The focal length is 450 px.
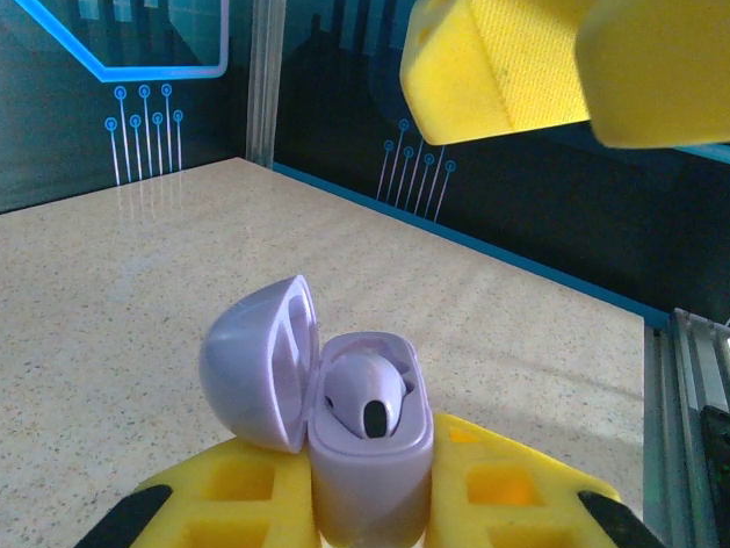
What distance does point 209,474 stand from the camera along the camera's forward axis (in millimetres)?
65

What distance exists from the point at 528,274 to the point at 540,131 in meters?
0.199

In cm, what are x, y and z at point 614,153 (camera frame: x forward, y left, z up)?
(58.9, -32.9, 15.8)

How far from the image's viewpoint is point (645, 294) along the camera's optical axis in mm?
630

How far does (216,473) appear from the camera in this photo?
6.6 centimetres

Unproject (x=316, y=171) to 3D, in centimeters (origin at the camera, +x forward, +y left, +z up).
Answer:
(83.4, 9.0, 18.9)

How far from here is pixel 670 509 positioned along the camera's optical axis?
35.1 centimetres

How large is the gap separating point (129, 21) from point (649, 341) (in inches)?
30.49

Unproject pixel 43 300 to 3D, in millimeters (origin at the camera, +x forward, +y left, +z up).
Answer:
(413, 296, -24)

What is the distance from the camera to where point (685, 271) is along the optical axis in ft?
1.956

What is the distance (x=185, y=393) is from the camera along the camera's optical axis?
0.352 m

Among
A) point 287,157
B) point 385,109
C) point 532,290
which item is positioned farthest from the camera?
point 287,157

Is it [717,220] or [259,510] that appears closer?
[259,510]

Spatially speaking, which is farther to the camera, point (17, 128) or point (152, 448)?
point (17, 128)

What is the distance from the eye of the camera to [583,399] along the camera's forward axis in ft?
1.397

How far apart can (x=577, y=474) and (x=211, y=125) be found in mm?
797

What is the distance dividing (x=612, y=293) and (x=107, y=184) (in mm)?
737

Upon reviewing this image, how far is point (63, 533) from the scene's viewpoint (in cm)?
25.3

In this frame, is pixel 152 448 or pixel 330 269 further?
pixel 330 269

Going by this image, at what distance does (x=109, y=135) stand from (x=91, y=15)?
14.2 cm

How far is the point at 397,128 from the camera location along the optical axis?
72.5cm

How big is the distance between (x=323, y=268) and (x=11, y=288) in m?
0.309

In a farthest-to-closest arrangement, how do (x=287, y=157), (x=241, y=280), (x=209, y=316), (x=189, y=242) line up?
(x=287, y=157), (x=189, y=242), (x=241, y=280), (x=209, y=316)
